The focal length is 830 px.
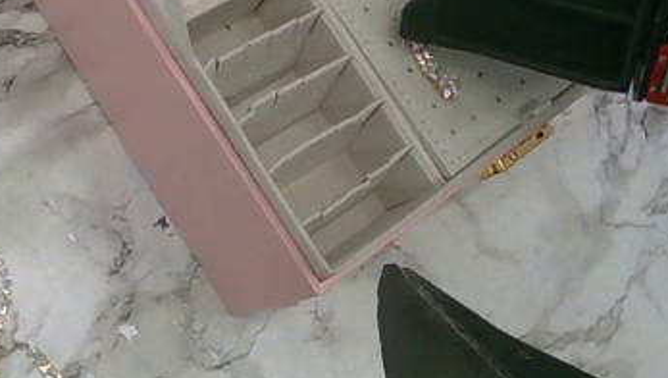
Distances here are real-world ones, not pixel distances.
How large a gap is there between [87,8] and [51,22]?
0.04m

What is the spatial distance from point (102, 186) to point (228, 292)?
67 millimetres

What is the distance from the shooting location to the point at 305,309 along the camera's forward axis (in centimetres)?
36.4

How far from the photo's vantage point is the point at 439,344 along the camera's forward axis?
115mm

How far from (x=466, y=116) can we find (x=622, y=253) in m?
0.18

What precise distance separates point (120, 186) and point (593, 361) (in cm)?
25.2

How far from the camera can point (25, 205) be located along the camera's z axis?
316 mm

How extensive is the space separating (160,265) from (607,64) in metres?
0.18

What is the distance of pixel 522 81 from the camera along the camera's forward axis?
346 mm

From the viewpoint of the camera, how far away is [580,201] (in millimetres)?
456

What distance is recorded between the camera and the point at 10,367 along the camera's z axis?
299 mm

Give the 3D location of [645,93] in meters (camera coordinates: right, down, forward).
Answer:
(0.096, -0.030, 0.276)

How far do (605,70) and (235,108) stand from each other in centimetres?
13.0

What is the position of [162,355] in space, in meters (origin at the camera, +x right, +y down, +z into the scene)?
(-0.069, 0.067, 0.329)

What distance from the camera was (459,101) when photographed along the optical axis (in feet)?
1.07

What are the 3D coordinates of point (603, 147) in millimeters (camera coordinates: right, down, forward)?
(142, -22, 473)

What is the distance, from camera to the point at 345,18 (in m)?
0.32

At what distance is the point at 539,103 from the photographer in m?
0.35

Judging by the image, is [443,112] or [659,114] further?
[659,114]
